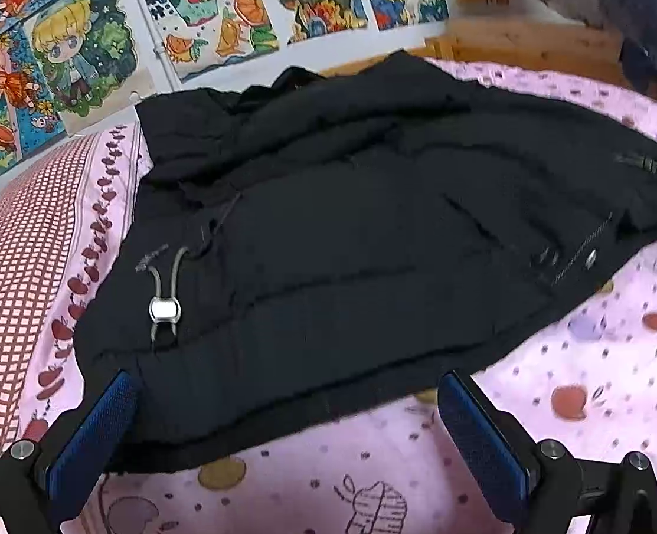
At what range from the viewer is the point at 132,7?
0.594 m

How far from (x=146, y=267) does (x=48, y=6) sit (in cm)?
89.9

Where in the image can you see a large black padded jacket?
(351, 236)

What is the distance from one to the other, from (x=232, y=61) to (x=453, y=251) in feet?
2.687

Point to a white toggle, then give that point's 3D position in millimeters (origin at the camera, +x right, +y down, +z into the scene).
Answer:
[164,310], at (-68, 18, 140)

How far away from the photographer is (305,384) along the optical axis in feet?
0.397

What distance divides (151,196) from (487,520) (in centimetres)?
40.2

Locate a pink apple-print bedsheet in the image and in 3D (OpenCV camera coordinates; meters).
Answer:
[351,518], at (0.009, 0.075, 0.091)

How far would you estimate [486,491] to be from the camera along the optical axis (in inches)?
2.87

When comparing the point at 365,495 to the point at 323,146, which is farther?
the point at 323,146

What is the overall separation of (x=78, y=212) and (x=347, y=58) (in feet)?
2.598

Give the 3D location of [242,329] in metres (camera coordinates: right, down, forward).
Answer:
(-0.032, 0.023, 0.131)

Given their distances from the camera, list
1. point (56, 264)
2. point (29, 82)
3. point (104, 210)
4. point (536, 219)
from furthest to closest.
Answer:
point (29, 82) → point (104, 210) → point (56, 264) → point (536, 219)

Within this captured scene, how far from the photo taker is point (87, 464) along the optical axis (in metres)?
0.067

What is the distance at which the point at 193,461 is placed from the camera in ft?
0.359

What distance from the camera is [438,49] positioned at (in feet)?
2.709

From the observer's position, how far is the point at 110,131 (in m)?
0.461

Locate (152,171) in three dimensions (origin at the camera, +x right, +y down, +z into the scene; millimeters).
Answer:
(-201, -112, 376)

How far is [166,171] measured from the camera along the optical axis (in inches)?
14.64

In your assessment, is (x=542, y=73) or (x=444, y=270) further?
(x=542, y=73)
